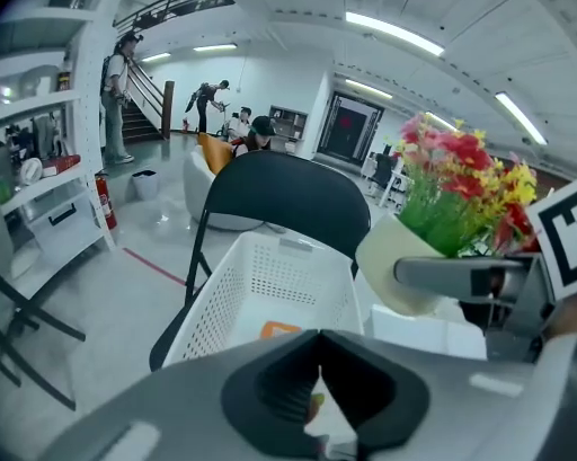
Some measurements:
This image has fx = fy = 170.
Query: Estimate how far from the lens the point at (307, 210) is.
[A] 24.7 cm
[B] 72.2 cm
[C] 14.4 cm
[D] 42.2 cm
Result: [D]
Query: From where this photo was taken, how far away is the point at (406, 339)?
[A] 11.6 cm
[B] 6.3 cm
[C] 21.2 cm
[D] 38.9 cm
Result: [D]
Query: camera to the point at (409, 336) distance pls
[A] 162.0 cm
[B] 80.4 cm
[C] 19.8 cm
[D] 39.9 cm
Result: [D]
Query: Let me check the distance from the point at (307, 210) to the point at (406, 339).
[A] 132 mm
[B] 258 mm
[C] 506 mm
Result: [C]
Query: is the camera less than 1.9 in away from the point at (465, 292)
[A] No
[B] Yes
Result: [A]
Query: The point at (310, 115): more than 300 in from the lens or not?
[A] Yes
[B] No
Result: [B]
